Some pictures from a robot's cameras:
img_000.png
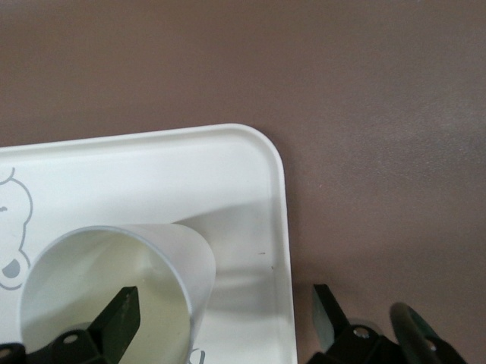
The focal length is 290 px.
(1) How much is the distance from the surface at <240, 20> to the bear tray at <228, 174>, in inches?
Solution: 4.1 inches
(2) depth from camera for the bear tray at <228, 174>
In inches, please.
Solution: 7.7 inches
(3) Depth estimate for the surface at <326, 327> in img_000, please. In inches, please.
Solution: 4.8 inches
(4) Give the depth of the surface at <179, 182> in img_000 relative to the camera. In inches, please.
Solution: 7.9 inches
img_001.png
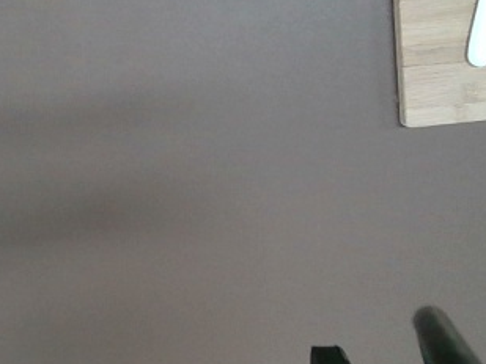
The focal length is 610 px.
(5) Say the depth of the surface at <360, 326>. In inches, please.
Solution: 24.4 inches
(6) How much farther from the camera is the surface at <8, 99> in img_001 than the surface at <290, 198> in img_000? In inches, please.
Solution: 13.7 inches
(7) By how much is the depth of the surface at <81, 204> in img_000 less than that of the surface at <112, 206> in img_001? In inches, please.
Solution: 14.3 inches
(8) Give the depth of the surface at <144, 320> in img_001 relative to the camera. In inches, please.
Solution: 23.7 inches
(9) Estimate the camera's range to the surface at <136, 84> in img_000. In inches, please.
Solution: 8.1 inches
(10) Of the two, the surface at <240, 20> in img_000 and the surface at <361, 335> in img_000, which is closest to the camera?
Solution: The surface at <361, 335> in img_000
